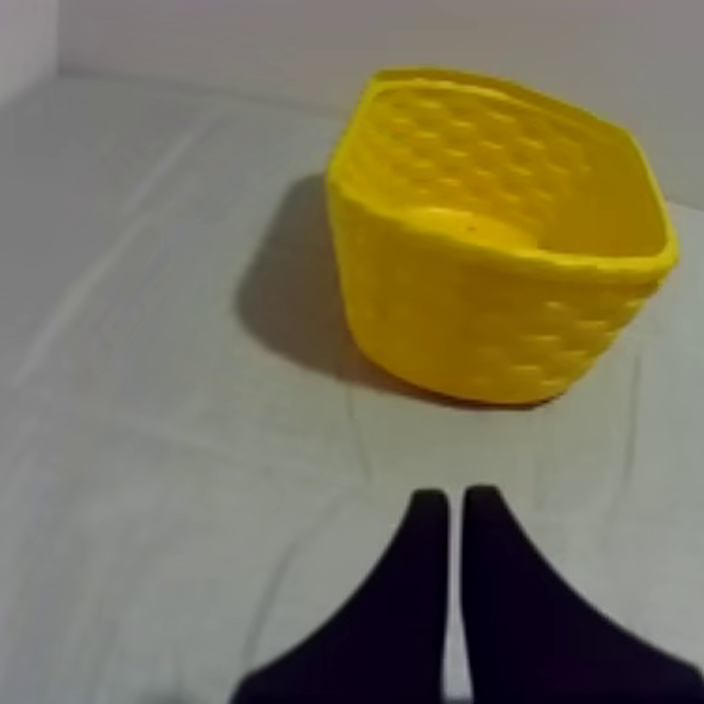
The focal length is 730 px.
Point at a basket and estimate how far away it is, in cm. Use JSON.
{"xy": [502, 146], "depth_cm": 52.4}
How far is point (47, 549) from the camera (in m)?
0.279
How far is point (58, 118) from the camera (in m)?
0.563
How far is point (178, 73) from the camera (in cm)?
63.8
